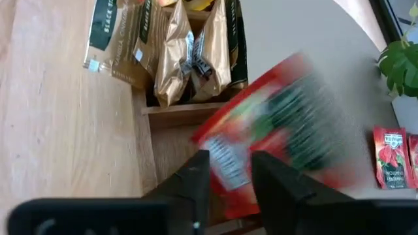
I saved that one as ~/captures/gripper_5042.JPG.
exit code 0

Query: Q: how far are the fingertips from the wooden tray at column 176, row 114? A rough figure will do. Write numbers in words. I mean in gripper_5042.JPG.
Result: Five centimetres.
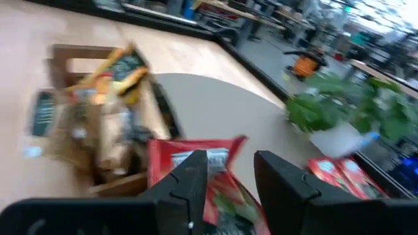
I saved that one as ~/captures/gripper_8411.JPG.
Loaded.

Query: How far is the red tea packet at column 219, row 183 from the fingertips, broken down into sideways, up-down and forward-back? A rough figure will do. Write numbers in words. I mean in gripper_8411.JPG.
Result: Left by one centimetre, down by two centimetres, forward by one centimetre.
